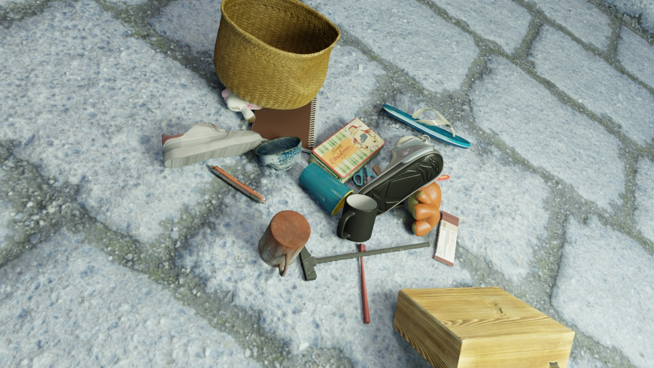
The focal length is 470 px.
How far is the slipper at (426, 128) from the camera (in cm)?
138.3
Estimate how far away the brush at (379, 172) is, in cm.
124.7
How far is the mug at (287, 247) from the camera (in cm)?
99.2
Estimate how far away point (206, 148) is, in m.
1.04
